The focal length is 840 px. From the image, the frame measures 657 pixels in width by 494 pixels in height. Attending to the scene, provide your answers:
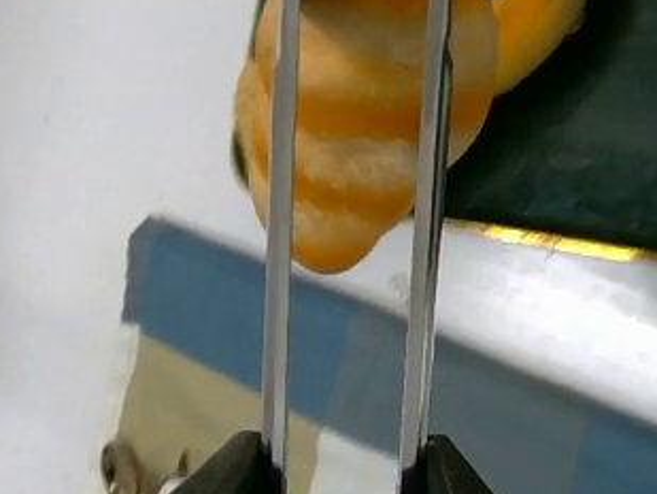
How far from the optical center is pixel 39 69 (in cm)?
69.6

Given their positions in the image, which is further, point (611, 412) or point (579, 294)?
point (579, 294)

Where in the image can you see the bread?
[362, 52]

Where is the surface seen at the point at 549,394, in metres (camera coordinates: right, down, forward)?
(0.094, 0.063, 0.347)

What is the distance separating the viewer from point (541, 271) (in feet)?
1.200

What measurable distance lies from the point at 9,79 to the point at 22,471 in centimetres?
32.4

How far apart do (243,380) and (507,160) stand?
0.642 feet

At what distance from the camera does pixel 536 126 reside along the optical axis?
1.226 feet

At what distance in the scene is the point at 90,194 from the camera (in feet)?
2.046

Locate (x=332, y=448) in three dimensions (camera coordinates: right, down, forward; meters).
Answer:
(0.002, 0.104, 0.425)

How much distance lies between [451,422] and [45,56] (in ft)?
1.565

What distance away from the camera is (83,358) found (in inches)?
23.78

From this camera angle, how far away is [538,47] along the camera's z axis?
1.147 feet

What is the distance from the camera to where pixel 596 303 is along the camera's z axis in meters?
0.346

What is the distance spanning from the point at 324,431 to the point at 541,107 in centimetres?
19.3

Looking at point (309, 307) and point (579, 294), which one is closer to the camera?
point (579, 294)

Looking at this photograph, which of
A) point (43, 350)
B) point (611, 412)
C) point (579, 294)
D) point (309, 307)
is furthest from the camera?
point (43, 350)

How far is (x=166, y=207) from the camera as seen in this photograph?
55.8 cm
